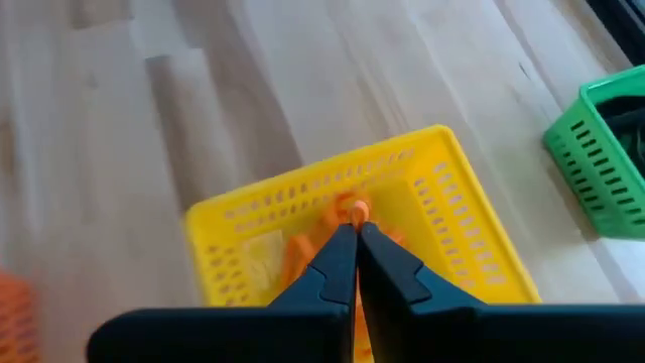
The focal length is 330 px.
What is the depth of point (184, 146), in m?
0.228
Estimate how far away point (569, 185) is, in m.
0.249
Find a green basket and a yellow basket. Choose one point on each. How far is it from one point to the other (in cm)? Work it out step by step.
Green basket: at (601, 172), depth ≈ 21.9 cm
Yellow basket: at (410, 170), depth ≈ 22.4 cm
Offset across the image ≈ 12.8 cm
Depth offset = 22.4 - 21.9 = 0.5 cm
Straight-line distance = sqrt(offset across the image^2 + depth offset^2) = sqrt(12.8^2 + 0.5^2) = 12.8 cm
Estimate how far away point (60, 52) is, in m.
0.240
